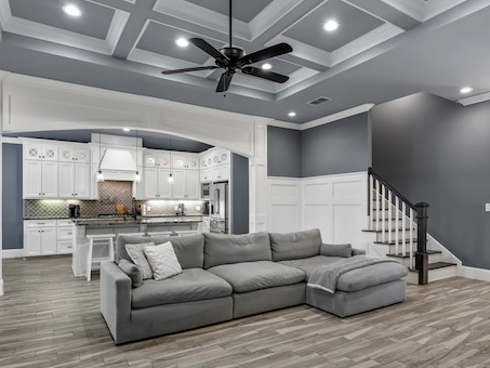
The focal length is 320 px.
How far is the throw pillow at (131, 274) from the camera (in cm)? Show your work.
Opposite edges: (121, 259), (140, 285)
Physical size ≈ 31.5 cm
Apparent size = sqrt((140 - 121)^2 + (285 - 259)^2) = 32 px
Depth = focal length * physical size / apparent size = 320 * 31.5 / 32 = 315.0 cm
